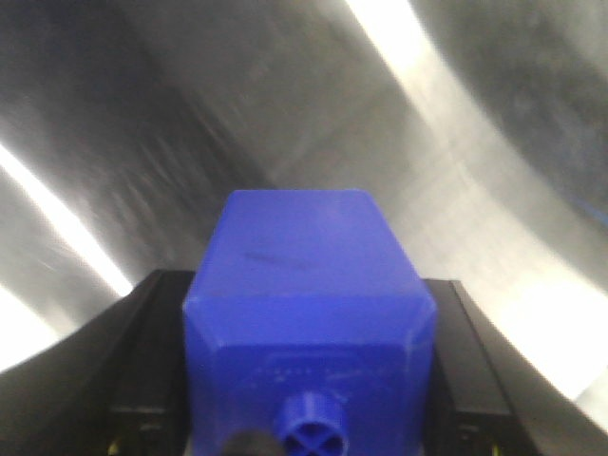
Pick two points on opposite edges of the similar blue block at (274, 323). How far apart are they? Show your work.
Physical size ~ 4.2 cm
Edges: (185, 323), (433, 323)
Apparent size = 433 - 185 = 248 px
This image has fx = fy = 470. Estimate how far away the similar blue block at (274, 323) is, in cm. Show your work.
Depth = focal length * physical size / apparent size = 470 * 4.2 / 248 = 8.0 cm
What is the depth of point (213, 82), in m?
0.25
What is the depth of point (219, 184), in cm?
24.2
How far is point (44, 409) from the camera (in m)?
0.06
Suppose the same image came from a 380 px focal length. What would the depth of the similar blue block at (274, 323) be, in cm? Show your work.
Depth = focal length * physical size / apparent size = 380 * 4.2 / 248 = 6.4 cm
